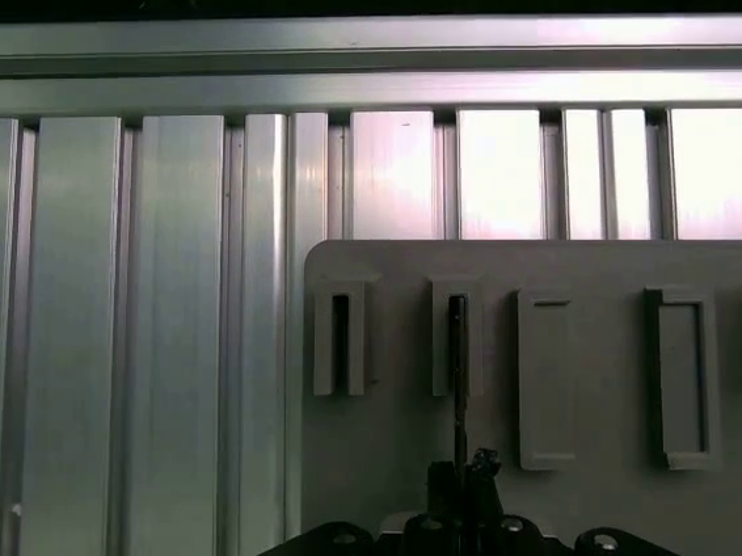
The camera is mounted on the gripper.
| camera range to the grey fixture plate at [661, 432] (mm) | 171 |
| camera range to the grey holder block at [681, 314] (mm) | 173 |
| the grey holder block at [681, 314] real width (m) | 0.020 |
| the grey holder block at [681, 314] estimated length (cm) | 5.9 |
